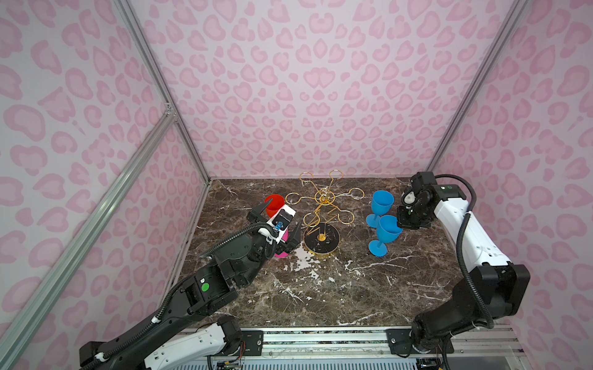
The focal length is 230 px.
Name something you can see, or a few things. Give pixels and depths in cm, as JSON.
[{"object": "gold wire glass rack", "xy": [320, 237], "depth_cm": 96.7}]
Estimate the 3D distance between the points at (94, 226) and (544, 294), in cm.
124.7
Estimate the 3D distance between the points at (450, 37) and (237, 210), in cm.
107.0
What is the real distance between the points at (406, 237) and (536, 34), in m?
0.764
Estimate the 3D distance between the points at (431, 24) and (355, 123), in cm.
41.3
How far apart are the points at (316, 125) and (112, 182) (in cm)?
76.7
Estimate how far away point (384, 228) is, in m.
0.809
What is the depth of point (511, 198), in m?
0.776
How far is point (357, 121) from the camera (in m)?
1.025
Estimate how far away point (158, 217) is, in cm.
89.7
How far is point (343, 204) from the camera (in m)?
1.120
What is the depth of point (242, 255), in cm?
41.0
